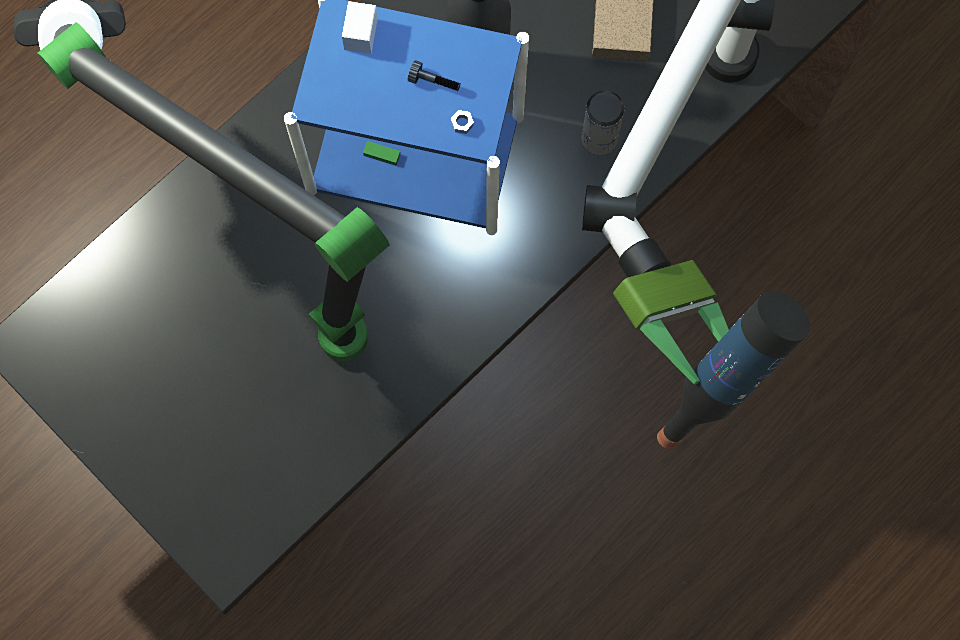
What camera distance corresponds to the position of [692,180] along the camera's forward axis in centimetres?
330.5

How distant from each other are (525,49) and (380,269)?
0.414 meters

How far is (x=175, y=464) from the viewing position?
253.5 centimetres

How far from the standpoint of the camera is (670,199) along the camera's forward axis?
3.296 m

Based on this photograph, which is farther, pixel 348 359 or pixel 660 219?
pixel 660 219

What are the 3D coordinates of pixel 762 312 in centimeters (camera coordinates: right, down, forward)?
(35.0, -0.9, 223.6)

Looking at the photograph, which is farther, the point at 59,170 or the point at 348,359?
the point at 59,170

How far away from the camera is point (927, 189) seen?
3.301m

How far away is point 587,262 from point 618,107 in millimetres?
233

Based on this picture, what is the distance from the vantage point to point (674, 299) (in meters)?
2.379

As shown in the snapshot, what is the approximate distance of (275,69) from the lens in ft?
11.011

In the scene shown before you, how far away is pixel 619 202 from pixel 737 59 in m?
0.352

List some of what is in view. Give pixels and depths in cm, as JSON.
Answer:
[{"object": "bottle", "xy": [738, 363], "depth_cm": 227.8}, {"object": "can", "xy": [602, 122], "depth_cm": 251.5}]

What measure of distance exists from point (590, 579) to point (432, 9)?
1.046 metres

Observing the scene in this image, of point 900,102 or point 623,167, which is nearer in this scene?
point 623,167

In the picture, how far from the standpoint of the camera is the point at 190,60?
3.360 metres

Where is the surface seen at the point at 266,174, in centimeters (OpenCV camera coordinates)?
(-22.6, -15.4, 191.1)

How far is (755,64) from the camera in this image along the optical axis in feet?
8.698
